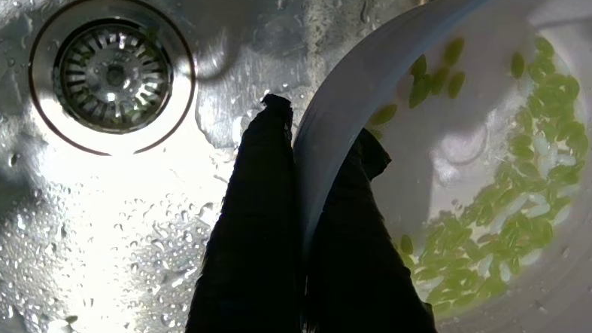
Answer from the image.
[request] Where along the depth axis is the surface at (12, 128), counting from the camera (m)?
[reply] 0.335
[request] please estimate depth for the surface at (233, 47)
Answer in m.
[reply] 0.361
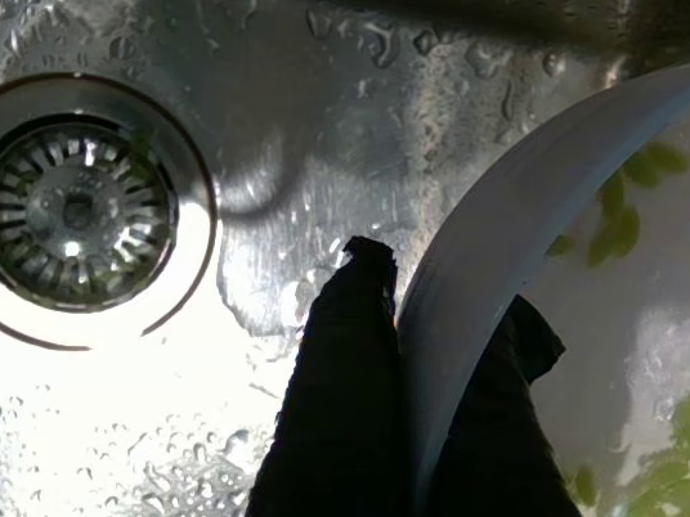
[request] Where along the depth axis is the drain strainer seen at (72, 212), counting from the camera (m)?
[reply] 0.354
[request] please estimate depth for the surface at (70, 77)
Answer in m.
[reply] 0.344
